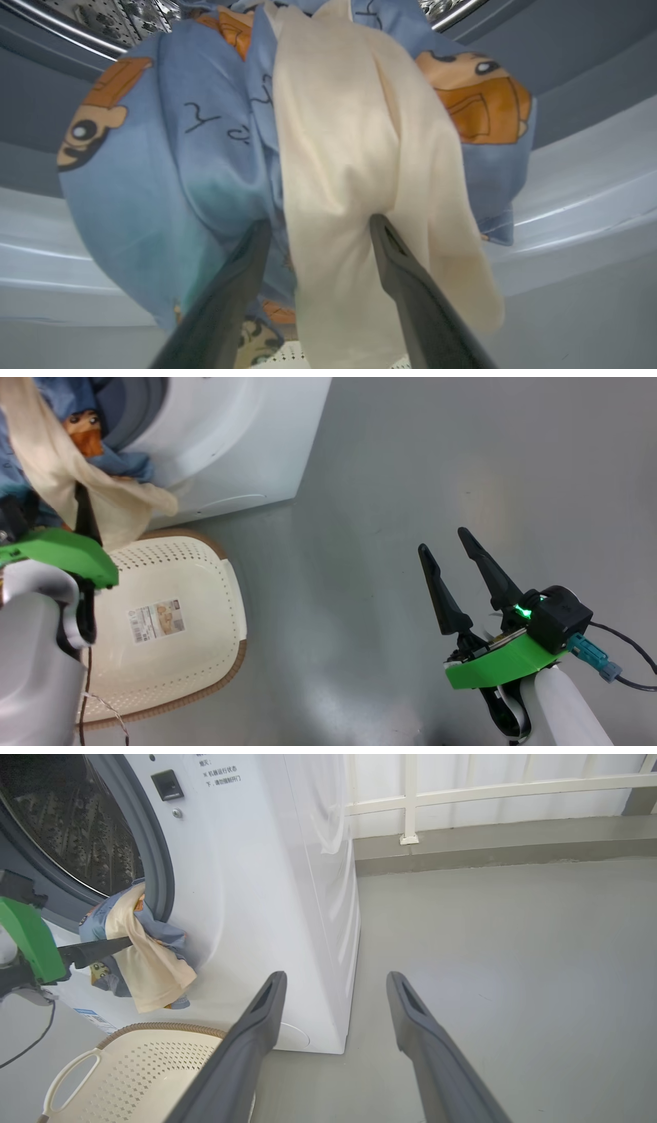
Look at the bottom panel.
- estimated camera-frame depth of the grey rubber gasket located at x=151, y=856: 9.6 in
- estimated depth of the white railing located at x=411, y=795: 32.1 in
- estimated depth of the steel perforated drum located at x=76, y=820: 18.5 in
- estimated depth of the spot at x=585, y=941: 21.3 in
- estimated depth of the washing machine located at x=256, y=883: 8.9 in
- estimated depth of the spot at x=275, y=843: 7.8 in
